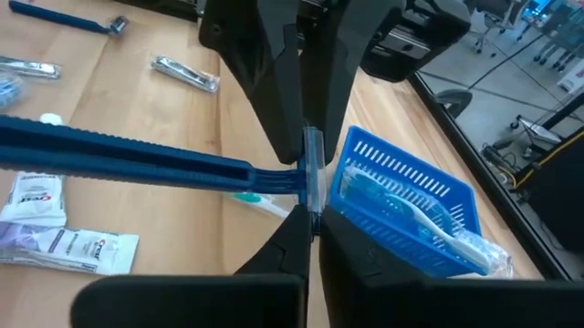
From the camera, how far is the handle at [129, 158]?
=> about 0.069 meters
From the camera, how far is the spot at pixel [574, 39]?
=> about 3.852 meters
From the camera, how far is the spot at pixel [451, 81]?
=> about 3.053 meters
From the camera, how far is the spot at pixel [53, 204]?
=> about 0.207 meters
